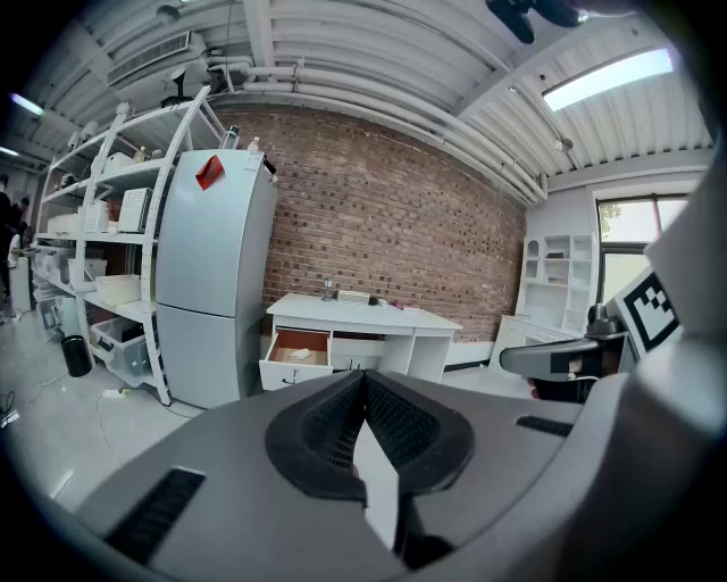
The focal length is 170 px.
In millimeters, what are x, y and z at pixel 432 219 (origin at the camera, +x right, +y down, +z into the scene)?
(726, -723, 1668)

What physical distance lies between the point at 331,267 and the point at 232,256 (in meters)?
0.820

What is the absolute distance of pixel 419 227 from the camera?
5.369ft

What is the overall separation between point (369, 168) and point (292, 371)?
67.24 inches

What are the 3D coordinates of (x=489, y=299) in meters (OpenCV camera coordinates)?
(1.723, 0.149, 2.050)

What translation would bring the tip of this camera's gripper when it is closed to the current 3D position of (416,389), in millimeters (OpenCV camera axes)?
(17, -7, -39)

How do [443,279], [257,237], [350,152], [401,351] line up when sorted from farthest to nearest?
[443,279] → [350,152] → [401,351] → [257,237]

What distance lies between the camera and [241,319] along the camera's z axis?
2.741 ft

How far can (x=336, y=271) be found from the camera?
145.7 cm

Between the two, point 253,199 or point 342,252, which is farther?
point 342,252

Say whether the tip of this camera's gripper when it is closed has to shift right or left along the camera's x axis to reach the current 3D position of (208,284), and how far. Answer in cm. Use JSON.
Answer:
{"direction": "left", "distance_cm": 76.6}

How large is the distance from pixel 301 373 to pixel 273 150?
1.754 metres

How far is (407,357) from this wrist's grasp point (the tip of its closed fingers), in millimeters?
1102

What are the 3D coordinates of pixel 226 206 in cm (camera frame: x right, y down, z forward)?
(-66.0, -39.9, 65.8)

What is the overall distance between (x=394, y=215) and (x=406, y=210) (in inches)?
5.50

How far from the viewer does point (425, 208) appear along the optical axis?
1.631 metres

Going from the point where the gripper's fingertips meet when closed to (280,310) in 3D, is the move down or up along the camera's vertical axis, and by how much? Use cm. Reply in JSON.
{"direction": "down", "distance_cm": 6.0}

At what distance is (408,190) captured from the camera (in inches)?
61.40

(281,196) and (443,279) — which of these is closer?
(281,196)

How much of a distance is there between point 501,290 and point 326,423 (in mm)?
2893

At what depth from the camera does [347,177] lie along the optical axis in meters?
1.388

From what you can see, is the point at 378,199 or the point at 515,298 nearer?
the point at 378,199

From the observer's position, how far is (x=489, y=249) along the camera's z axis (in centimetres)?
196.1

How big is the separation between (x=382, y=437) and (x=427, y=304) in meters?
1.810

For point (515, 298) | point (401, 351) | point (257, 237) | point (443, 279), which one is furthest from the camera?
point (515, 298)

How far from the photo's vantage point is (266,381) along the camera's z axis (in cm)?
63.6

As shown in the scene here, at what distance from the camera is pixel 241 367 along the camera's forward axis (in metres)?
0.843
